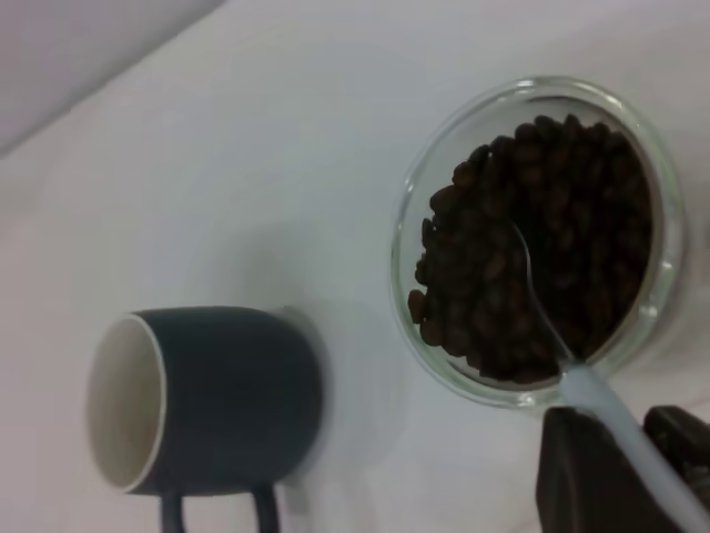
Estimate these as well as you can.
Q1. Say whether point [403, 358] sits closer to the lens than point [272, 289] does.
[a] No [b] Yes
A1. b

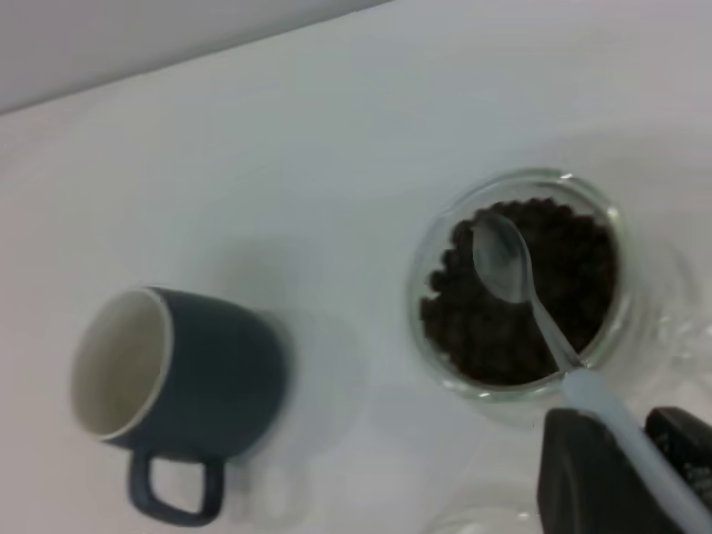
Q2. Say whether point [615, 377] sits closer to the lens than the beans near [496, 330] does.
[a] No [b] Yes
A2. a

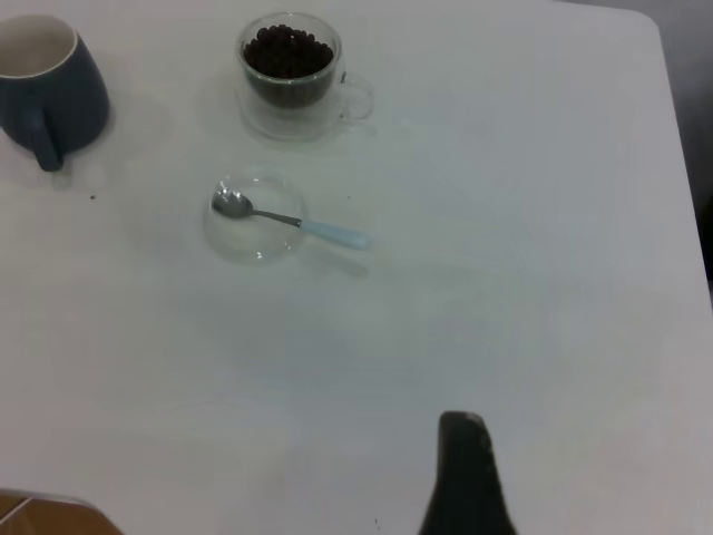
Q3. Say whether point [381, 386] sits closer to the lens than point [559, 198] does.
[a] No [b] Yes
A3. b

